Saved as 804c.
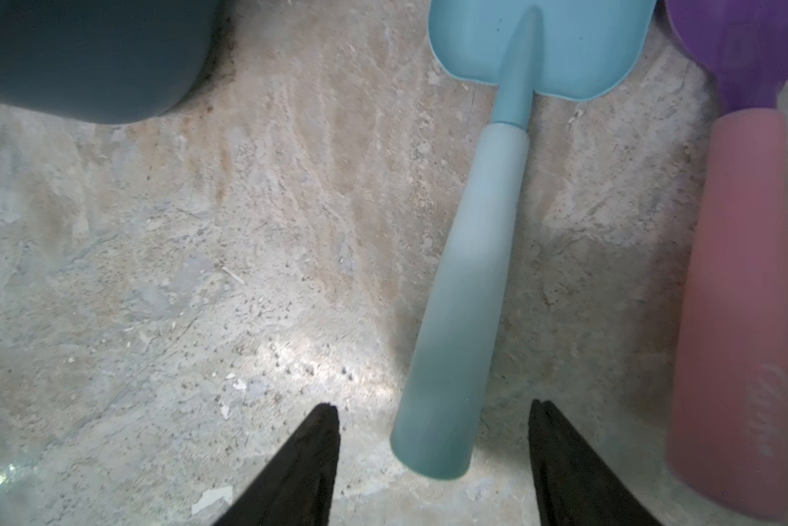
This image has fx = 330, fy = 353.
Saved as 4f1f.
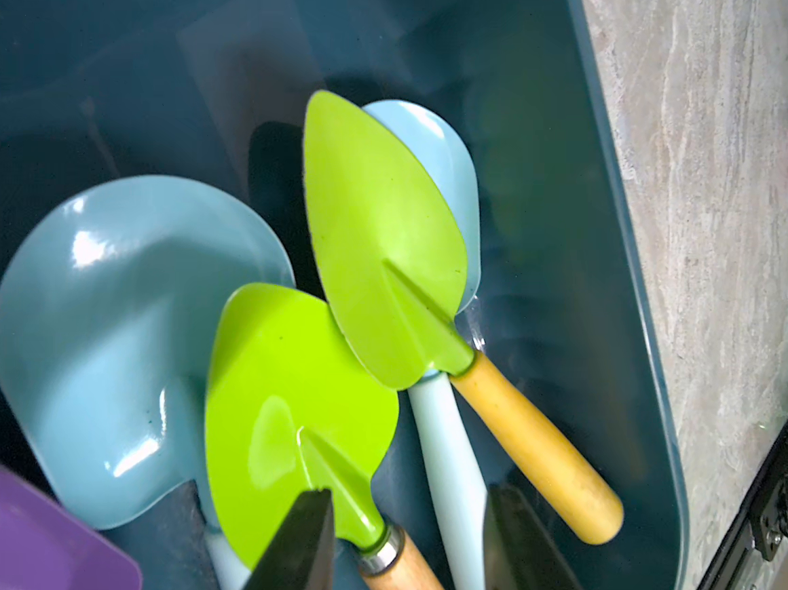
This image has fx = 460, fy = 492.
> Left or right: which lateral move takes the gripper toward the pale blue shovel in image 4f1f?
left
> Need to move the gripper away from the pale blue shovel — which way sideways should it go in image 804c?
left
